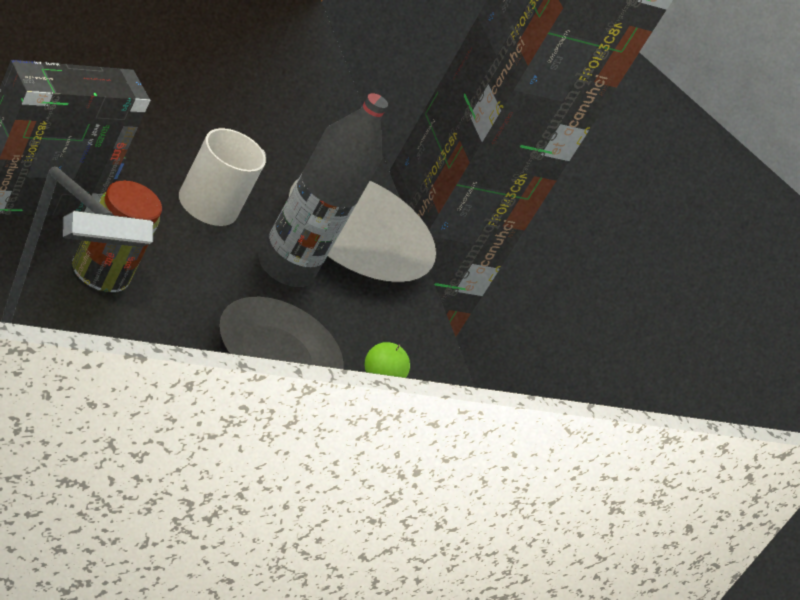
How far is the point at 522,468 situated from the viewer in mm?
1865

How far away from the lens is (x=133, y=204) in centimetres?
238.2

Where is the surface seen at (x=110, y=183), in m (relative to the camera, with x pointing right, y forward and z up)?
(-0.394, 2.517, 0.159)

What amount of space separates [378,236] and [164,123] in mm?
366

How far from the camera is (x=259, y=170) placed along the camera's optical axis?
2.626 metres

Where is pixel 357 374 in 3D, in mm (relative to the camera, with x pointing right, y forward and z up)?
(-40, 1721, -69)

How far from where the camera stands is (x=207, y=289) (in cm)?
254.6

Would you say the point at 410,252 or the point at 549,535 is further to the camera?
the point at 410,252

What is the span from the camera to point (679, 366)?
4633mm

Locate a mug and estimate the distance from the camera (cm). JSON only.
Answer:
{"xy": [222, 177], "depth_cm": 260.8}

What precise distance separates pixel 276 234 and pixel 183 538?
87.5cm

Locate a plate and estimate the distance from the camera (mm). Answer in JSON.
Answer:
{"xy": [277, 333], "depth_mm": 2537}

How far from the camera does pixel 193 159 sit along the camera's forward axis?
2758 millimetres

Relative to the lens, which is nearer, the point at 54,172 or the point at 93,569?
the point at 93,569

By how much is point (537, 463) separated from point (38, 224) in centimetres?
65.1

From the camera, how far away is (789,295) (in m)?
5.152

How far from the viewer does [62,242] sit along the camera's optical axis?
97.68 inches

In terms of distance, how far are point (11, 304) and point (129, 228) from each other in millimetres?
285

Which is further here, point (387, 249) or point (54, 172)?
point (387, 249)
